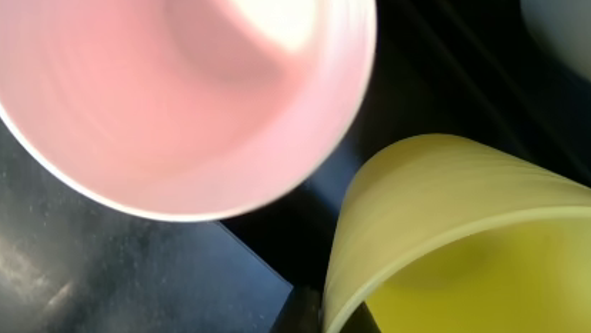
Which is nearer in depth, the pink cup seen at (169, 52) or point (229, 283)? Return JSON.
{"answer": "pink cup seen at (169, 52)"}
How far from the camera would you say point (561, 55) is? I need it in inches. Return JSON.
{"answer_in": 5.8}
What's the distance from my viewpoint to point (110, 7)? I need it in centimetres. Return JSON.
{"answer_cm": 12.7}
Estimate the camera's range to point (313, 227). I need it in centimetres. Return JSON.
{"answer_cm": 19.4}
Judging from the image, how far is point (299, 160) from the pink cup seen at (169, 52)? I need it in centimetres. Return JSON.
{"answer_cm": 7.4}
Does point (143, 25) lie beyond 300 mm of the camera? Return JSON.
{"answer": false}
